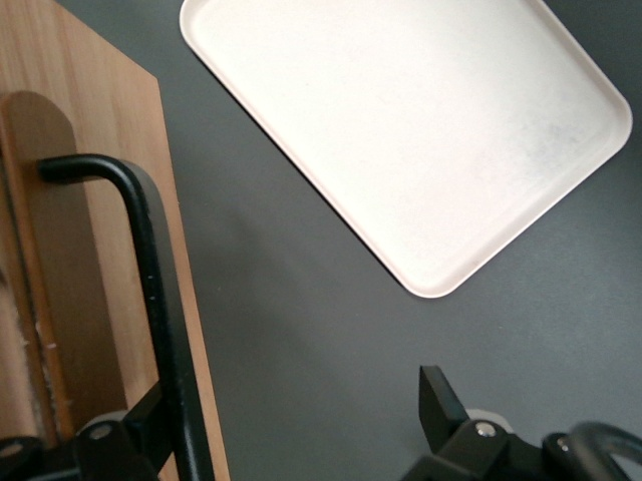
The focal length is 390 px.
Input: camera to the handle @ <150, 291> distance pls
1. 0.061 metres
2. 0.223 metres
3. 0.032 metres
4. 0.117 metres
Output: 4.
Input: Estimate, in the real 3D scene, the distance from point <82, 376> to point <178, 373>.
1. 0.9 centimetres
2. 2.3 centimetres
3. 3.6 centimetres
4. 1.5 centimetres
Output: 3.
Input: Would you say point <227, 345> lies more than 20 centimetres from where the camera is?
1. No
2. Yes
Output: 2.
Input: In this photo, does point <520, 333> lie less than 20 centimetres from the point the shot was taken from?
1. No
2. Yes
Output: 1.
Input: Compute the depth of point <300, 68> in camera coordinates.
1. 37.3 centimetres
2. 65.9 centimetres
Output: 1.
